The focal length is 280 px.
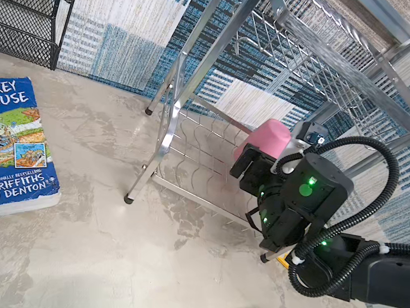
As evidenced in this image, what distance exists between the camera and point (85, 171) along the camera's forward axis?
42.4 centimetres

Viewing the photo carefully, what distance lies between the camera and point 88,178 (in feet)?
1.377

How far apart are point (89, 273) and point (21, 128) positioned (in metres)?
0.213

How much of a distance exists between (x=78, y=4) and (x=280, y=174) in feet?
1.450

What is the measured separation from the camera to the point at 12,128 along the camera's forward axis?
0.354m

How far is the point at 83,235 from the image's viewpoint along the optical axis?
0.364 meters

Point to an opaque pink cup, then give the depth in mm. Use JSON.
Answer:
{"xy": [266, 139], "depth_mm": 564}

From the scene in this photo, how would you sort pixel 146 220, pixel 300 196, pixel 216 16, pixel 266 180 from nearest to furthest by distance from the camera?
pixel 300 196 → pixel 146 220 → pixel 266 180 → pixel 216 16

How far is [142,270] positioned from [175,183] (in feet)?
0.618

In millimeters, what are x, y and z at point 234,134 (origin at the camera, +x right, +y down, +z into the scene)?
(74, -47, 796)

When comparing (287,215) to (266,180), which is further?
(266,180)

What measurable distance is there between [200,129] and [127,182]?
0.944 ft

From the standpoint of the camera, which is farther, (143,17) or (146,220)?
(143,17)

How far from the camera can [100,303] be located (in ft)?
1.071

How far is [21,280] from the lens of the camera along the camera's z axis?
0.285 m

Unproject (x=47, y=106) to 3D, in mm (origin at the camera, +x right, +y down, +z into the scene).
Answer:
(-272, -77, 450)

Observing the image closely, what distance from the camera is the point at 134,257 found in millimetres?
393

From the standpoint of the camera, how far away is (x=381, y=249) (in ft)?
1.184
